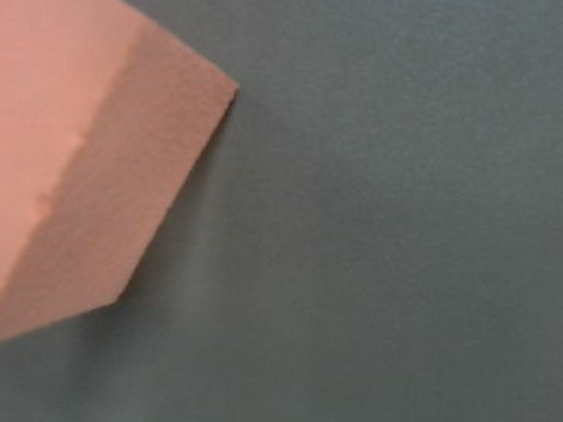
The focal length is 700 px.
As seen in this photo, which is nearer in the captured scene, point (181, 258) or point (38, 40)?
point (38, 40)

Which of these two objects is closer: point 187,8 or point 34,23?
point 34,23

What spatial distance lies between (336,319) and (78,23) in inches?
3.42

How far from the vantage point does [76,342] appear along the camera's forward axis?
17.2 cm

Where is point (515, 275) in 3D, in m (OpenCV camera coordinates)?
(0.054, 0.015, 0.156)

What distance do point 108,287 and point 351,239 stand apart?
0.179 ft

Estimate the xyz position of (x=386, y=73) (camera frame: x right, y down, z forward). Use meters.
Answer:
(0.024, -0.032, 0.160)

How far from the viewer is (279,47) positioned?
0.164 metres

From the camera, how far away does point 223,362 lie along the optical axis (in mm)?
166

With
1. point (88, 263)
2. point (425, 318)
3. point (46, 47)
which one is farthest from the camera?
point (425, 318)

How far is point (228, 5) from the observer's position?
0.545 ft

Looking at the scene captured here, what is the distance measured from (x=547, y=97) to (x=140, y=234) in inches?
3.77

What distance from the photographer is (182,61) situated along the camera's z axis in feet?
0.414

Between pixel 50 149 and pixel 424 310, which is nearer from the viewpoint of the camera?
pixel 50 149

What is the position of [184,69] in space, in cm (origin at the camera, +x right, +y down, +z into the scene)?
(-1.7, -2.5, 12.9)

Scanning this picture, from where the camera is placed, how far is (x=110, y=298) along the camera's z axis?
0.161m

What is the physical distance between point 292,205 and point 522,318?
59mm

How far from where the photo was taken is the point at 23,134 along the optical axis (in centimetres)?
11.0

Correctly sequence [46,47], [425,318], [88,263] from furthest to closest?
1. [425,318]
2. [88,263]
3. [46,47]

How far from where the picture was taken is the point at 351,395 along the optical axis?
0.530 ft

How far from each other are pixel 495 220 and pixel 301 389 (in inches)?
2.36

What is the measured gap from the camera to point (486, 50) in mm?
157
